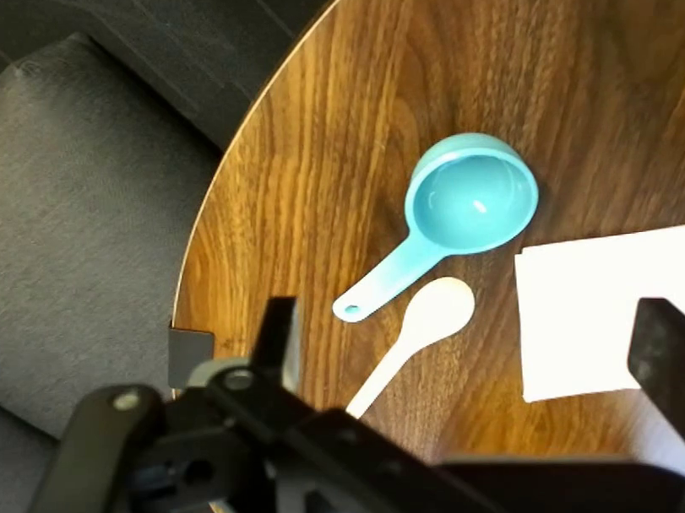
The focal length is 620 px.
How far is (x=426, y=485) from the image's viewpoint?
0.081 m

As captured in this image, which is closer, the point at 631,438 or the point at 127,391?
the point at 127,391

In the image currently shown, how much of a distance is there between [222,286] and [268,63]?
1.053 meters

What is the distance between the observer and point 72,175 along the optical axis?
105.8 cm

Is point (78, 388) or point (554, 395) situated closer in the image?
point (554, 395)

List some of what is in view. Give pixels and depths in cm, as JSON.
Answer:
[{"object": "ladle", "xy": [474, 202], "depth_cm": 31.0}]

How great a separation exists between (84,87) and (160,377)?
58.8 centimetres

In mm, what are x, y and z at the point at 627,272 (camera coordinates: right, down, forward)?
(166, 9, 360)

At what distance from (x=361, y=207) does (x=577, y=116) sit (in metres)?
0.119

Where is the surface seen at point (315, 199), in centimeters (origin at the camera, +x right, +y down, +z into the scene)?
(-1.5, -3.1, 33.4)

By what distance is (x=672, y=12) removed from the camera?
0.283 meters

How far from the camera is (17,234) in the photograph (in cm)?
110.2

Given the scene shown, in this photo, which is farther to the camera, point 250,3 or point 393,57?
point 250,3

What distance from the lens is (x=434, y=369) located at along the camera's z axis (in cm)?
40.4

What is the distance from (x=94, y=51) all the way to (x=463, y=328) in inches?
42.44

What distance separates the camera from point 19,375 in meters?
1.289

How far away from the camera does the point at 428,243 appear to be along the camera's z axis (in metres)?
0.320

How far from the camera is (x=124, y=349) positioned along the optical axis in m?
1.241
